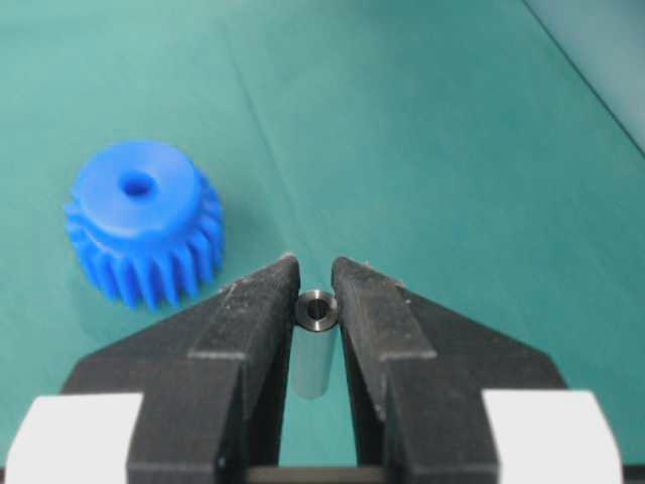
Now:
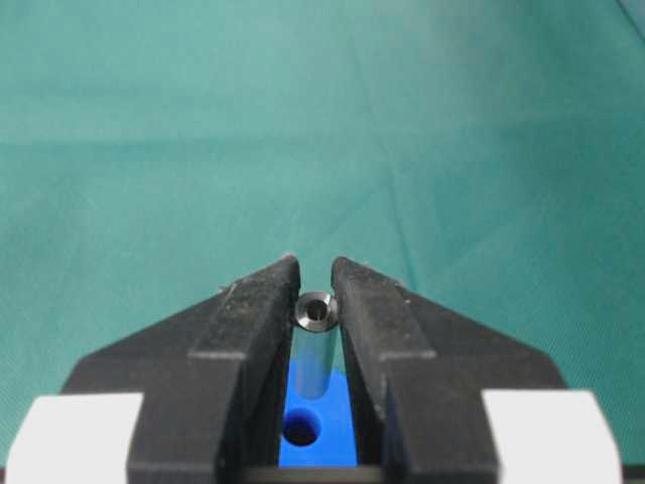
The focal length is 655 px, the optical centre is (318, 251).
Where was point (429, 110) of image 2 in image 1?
out of view
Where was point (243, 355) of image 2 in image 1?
on the gripper
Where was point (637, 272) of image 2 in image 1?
[447, 81]
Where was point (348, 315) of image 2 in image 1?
on the gripper
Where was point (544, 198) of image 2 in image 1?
[367, 35]
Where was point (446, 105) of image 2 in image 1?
out of view
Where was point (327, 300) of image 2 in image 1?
moved
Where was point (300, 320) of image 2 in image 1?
moved
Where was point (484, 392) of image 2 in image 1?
on the gripper
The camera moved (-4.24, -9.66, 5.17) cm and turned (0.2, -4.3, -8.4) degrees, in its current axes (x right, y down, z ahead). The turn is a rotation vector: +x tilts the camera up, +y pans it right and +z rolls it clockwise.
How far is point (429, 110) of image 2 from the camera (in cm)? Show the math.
Match in image 1: out of view, so can't triangulate
Depth ~ 38.8 cm
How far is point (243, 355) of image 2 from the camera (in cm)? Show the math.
Match in image 1: it moves with the camera, so can't triangulate
Depth ~ 8.9 cm
